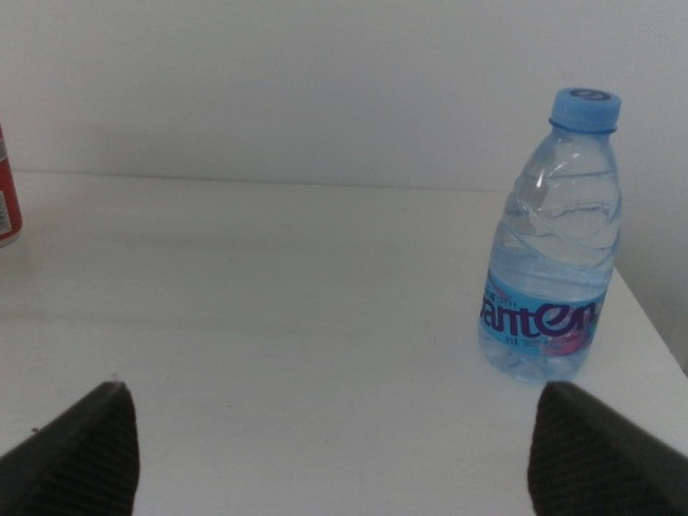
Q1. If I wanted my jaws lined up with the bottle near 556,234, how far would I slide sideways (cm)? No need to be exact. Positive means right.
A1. 13

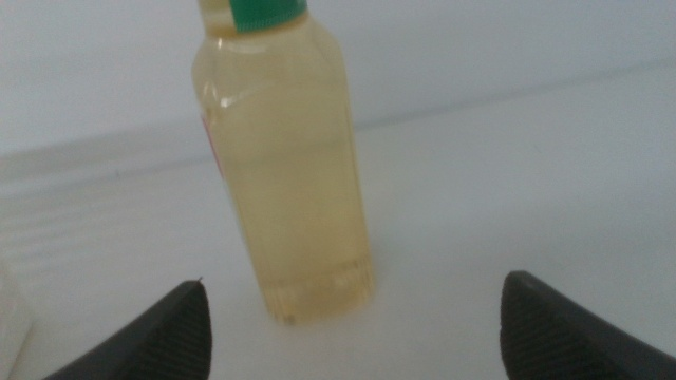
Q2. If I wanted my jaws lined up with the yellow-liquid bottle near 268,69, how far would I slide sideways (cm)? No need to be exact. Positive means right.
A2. -3

